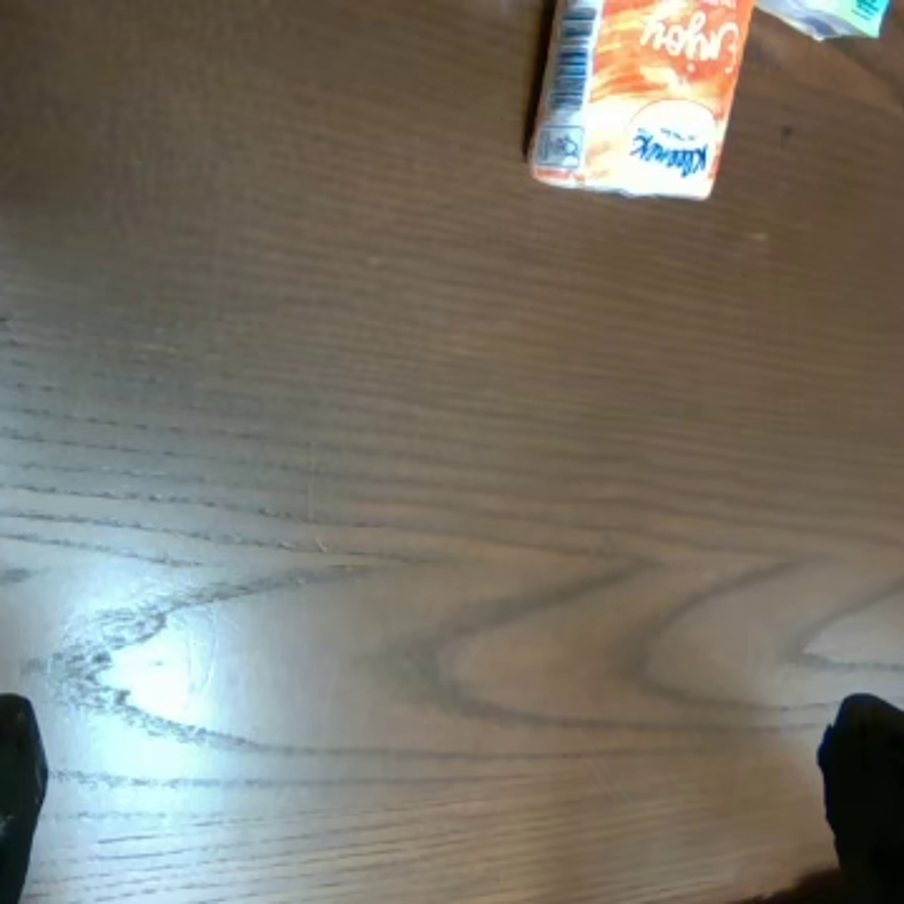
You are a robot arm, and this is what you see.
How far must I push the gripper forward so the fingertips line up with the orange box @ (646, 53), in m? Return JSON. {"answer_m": 0.175}
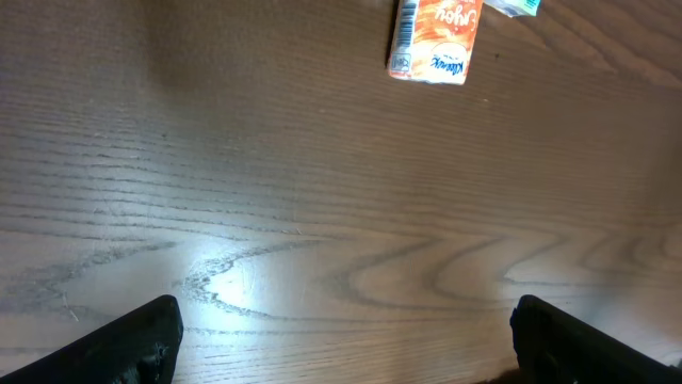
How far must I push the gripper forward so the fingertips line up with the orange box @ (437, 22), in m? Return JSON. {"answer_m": 0.175}
